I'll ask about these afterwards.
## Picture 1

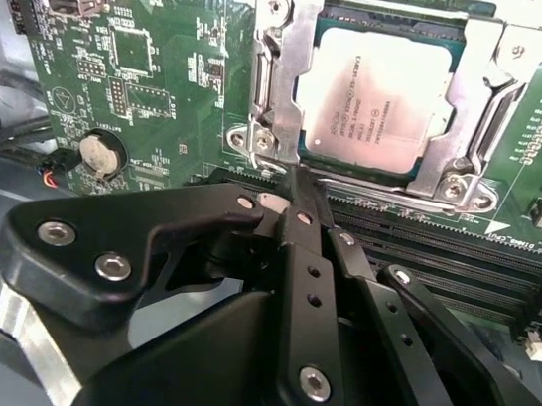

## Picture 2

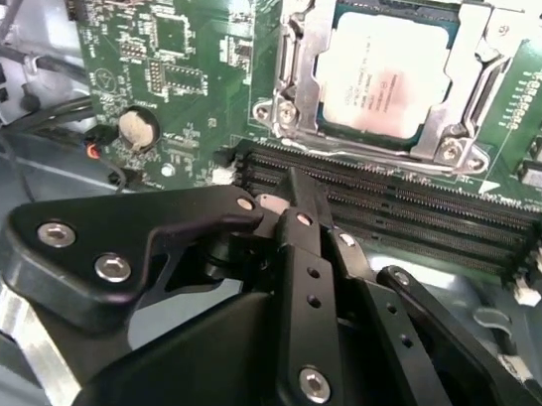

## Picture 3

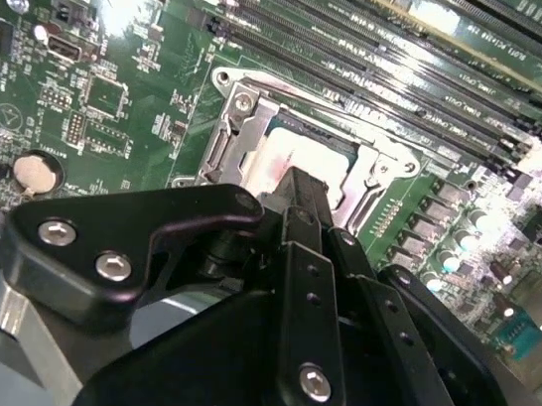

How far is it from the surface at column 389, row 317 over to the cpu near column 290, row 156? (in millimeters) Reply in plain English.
Just about 101 mm.
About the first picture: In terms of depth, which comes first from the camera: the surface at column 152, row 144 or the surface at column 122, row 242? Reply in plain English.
Pretty sure it's the surface at column 122, row 242.
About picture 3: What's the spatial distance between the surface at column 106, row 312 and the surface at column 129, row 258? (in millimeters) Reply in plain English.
About 11 mm apart.
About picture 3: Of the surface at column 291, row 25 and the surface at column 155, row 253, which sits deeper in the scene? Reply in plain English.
The surface at column 291, row 25 is more distant.
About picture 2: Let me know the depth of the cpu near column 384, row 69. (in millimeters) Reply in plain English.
Approximately 147 mm.
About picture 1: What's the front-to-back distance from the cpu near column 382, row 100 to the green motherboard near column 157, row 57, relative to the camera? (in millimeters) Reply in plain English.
The green motherboard near column 157, row 57 is 26 mm farther back.
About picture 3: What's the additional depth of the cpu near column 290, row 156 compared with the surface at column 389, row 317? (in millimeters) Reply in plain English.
Close to 87 mm.
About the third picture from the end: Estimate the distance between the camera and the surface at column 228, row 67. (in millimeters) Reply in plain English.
I'd say 144 mm.
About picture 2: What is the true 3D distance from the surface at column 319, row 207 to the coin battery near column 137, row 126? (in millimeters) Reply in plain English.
Best guess: 114 mm.
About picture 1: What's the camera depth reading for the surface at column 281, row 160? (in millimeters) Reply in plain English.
It's roughly 151 mm from the lens.
